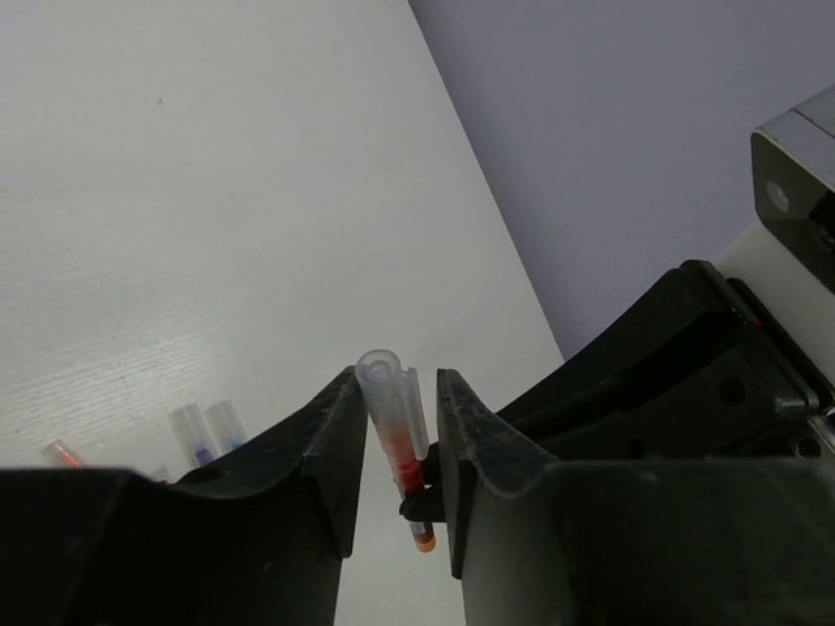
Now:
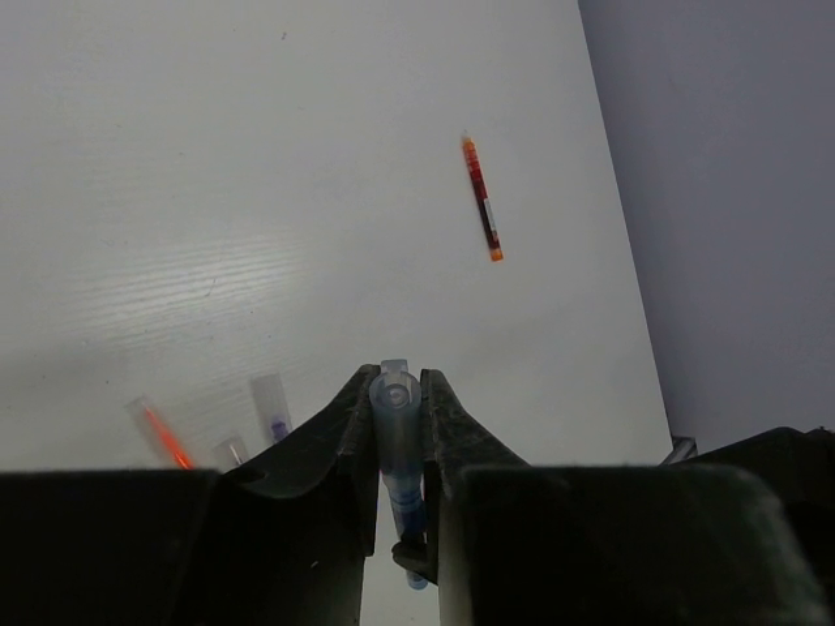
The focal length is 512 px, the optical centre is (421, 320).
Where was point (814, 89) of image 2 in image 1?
[638, 99]
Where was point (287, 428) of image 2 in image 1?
[211, 453]
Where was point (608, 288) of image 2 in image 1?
[508, 294]
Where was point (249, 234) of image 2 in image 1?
[150, 277]
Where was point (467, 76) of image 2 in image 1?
[342, 121]
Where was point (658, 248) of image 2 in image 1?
[547, 253]
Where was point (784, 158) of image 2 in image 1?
[630, 158]
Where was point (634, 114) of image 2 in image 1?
[502, 139]
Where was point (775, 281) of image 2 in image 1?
[648, 263]
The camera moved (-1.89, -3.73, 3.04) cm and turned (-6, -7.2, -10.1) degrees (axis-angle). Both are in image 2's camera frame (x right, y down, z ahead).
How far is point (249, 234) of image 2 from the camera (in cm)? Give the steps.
Match in image 1: (150, 277)
Lens distortion: small
Without the rotation = (150, 277) rotated by (6, 7.2, 10.1) degrees = (239, 186)
Shift in y = 186 - 234 = -48 px
Pixels from centre = 186 - 320 = -134 px
Depth = (focal length · move down - pixels from centre · move ahead) / shift = (512 · (-3.73) - (-134) · 3.04) / (-48) = (-1909.76 - (-407.36)) / (-48) = -1502.4 / (-48) = 31.3 cm
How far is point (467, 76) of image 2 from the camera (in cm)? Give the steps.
Match in image 1: (342, 121)
Lens distortion: small
Without the rotation = (342, 121) rotated by (6, 7.2, 10.1) degrees = (447, 53)
Shift in y = 53 - 76 = -23 px
Pixels from centre = 53 - 320 = -267 px
Depth = (focal length · move down - pixels from centre · move ahead) / shift = (512 · (-3.73) - (-267) · 3.04) / (-23) = (-1909.76 - (-811.68)) / (-23) = -1098.08 / (-23) = 47.7 cm
